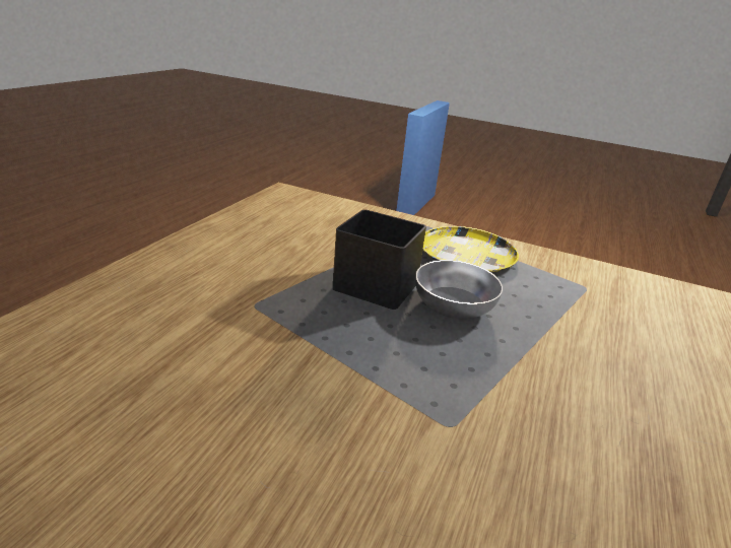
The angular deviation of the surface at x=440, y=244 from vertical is 89 deg.
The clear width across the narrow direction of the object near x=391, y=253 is 8 cm.
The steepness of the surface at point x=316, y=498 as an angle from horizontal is 0 deg.
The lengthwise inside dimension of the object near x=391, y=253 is 9 cm.
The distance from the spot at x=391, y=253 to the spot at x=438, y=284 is 11 cm.
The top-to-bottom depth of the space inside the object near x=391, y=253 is 8 cm.
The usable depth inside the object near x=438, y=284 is 3 cm.
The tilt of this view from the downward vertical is 61 deg.
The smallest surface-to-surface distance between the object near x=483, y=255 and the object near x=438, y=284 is 4 cm.
